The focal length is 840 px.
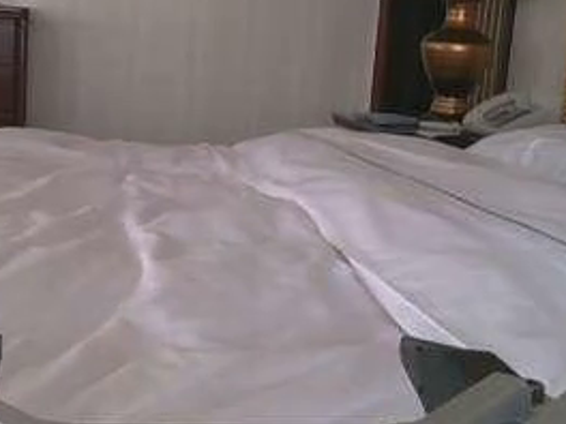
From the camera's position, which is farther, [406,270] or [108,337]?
[406,270]

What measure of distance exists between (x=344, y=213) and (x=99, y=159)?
617 mm

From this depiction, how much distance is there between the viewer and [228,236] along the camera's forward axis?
99.0cm

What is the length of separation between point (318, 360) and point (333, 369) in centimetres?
1.9

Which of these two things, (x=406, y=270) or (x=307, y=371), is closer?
(x=307, y=371)

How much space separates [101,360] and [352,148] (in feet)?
2.875

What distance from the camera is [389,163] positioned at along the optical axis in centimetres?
131.9

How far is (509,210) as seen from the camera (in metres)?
0.988

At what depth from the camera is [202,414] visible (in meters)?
0.555

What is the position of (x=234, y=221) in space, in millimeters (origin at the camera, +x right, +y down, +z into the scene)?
(-63, 12, 1059)

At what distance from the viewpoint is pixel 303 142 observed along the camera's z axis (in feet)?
4.873

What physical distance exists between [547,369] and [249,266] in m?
0.365

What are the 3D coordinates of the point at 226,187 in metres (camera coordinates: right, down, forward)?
(-0.092, -0.039, 1.321)

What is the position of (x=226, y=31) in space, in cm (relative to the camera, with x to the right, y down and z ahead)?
(-25.1, -78.6, 359.5)

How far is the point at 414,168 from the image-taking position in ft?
4.213

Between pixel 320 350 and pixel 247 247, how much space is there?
287 mm

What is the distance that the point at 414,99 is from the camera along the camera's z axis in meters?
3.729

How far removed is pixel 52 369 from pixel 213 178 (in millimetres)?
821

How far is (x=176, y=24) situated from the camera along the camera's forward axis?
3.533 m

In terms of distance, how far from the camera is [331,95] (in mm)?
3786
